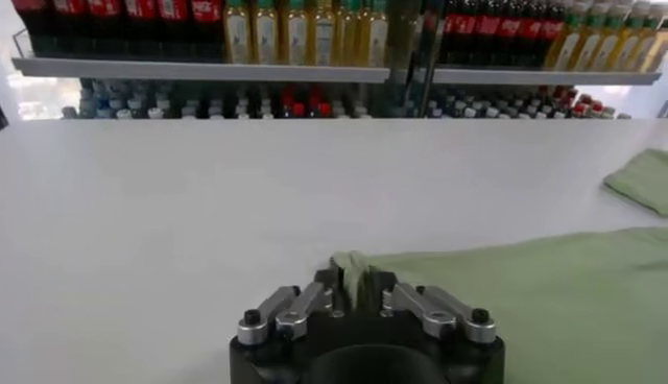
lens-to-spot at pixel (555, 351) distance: 0.249 meters
